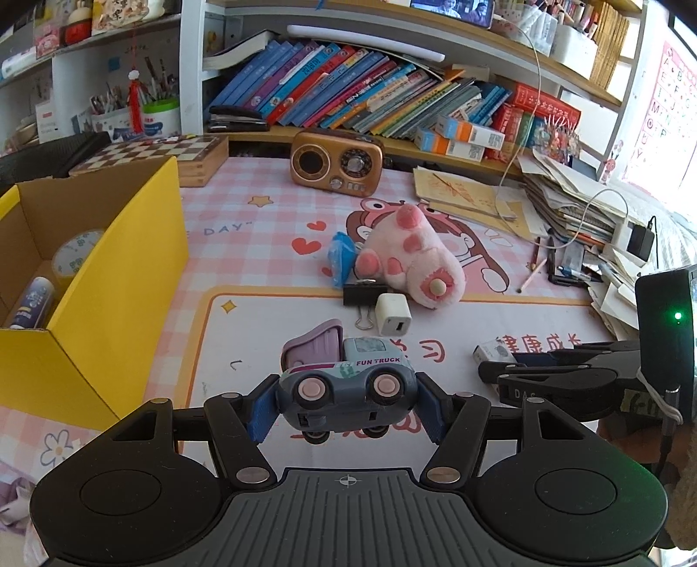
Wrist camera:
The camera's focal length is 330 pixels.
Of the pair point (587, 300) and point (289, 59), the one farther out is point (289, 59).
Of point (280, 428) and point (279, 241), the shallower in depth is point (280, 428).
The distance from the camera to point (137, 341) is 198 millimeters.
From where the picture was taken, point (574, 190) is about 466 millimeters away.
